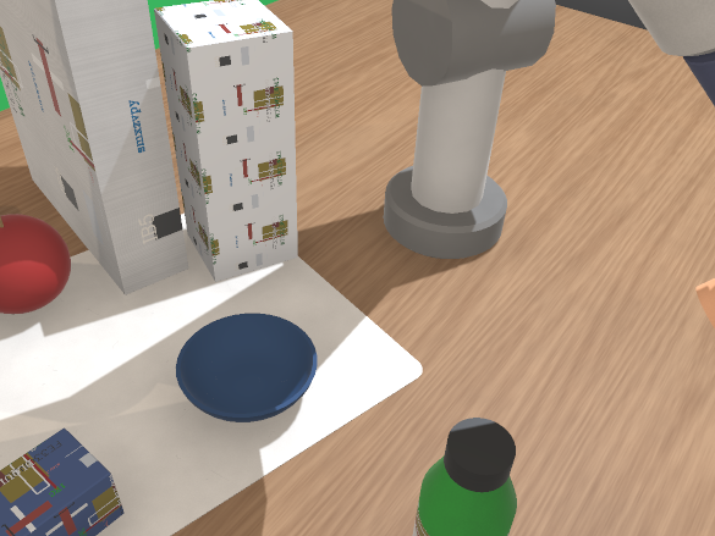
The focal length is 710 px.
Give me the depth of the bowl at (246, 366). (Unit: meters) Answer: 0.503
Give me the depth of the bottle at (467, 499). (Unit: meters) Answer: 0.310
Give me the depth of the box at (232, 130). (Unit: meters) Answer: 0.498
